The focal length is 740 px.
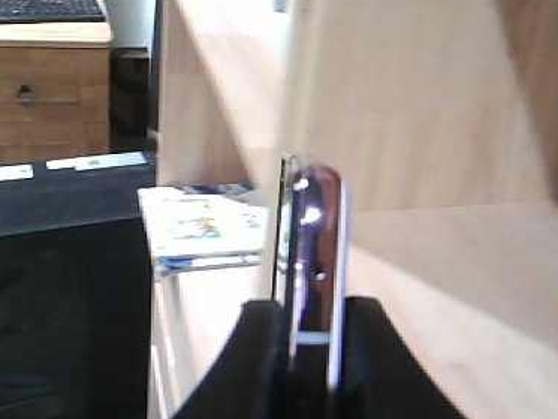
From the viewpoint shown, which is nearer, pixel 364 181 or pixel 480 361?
pixel 480 361

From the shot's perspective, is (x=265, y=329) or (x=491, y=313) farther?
(x=491, y=313)

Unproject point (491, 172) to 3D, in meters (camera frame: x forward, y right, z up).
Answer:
(0.497, 0.144, 0.025)

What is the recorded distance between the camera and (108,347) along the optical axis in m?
1.55

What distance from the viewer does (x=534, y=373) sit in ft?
1.23

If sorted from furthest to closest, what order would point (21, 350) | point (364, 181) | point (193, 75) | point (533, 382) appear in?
point (21, 350) → point (193, 75) → point (364, 181) → point (533, 382)

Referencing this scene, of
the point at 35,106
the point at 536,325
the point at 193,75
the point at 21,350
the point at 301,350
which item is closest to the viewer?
the point at 301,350

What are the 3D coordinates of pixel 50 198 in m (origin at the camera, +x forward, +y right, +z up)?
(1.428, -0.433, 0.022)

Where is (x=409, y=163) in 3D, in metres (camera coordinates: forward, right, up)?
(0.474, 0.084, 0.030)

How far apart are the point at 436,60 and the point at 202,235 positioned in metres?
0.62

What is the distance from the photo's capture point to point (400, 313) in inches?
15.96

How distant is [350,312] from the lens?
111 millimetres

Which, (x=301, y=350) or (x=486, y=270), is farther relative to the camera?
(x=486, y=270)

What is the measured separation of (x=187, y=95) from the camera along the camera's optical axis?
1.07 meters

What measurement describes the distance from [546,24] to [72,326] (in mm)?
1231

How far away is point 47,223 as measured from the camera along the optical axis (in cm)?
135.4

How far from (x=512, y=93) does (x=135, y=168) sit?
118.8 cm

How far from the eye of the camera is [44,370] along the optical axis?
150.8 centimetres

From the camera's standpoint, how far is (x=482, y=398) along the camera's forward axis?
0.35 meters

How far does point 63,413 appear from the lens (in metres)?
1.59

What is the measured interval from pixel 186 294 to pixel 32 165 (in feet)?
2.41

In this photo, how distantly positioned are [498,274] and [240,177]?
73.6 cm

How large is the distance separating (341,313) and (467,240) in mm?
384
